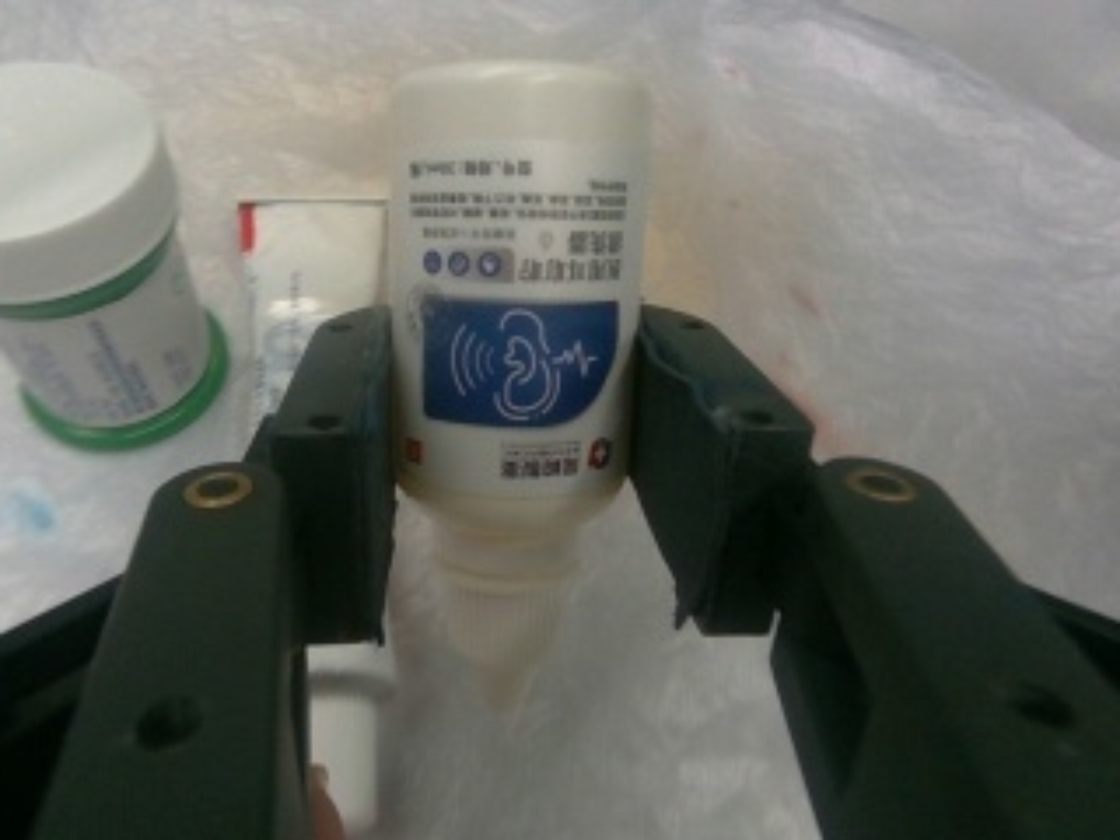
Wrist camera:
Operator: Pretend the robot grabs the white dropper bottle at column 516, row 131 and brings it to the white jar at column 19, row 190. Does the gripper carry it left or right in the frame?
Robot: Left
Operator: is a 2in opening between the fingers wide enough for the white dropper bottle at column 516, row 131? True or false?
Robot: True
